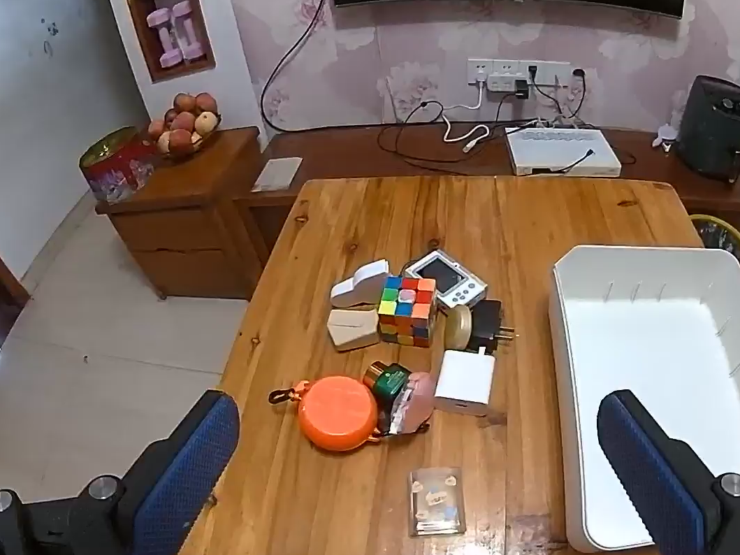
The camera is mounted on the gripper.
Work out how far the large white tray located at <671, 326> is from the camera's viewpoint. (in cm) ~45.6 cm
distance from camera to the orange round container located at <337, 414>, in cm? ~38.1 cm
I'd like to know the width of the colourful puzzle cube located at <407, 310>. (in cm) ~6.1 cm
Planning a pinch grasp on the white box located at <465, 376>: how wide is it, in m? ~0.054 m
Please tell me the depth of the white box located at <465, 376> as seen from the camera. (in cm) ~41.3 cm
